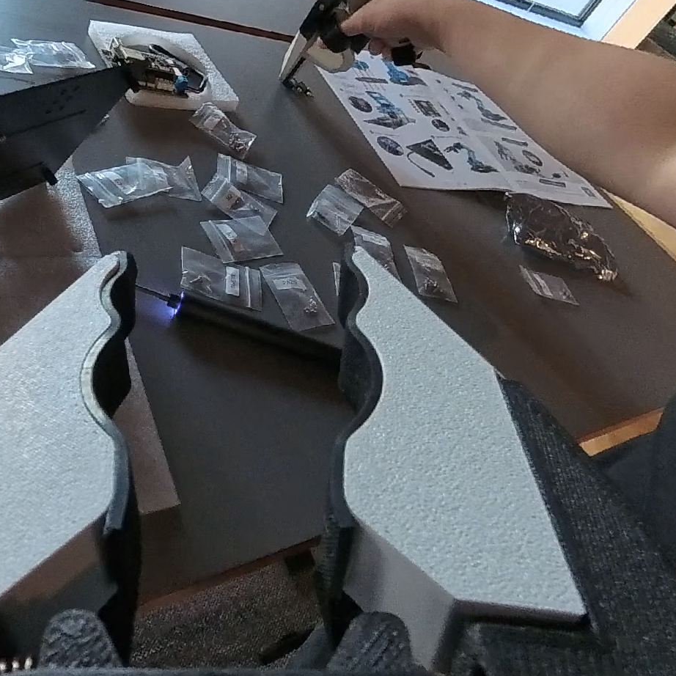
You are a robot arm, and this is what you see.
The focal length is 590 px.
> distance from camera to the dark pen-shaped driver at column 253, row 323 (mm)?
393 mm
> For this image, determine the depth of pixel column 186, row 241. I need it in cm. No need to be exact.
43 cm
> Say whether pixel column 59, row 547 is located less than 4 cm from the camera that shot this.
No
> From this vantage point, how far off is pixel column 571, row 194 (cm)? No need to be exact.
87 cm
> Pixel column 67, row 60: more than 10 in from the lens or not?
Yes
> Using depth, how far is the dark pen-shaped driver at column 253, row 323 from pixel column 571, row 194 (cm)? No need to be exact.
63 cm
